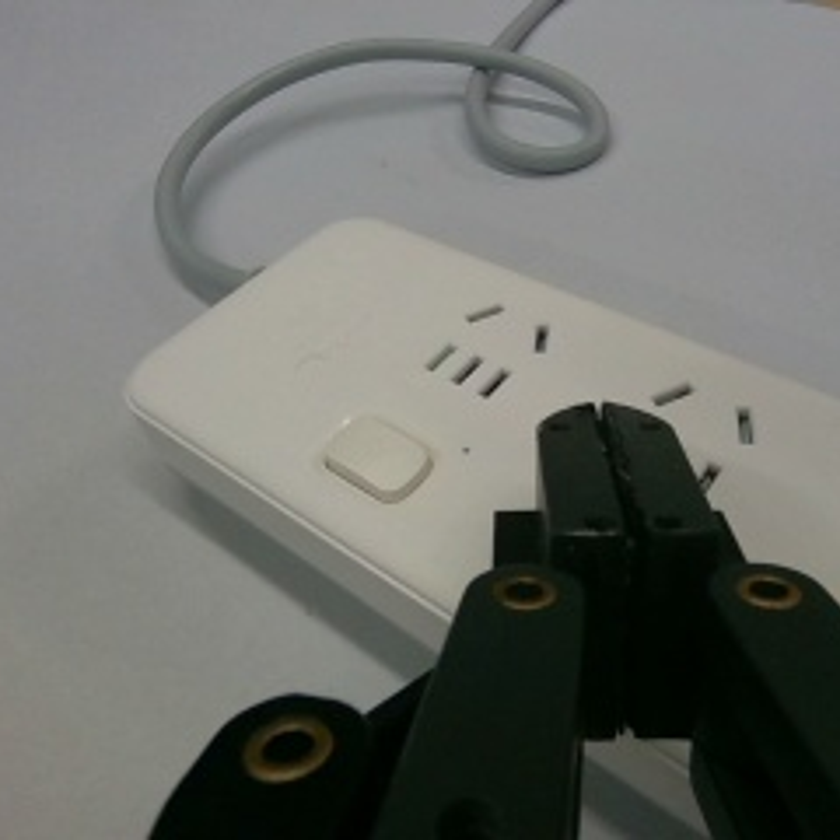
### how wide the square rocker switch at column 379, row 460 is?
0.5 inches

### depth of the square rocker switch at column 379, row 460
5.0 inches

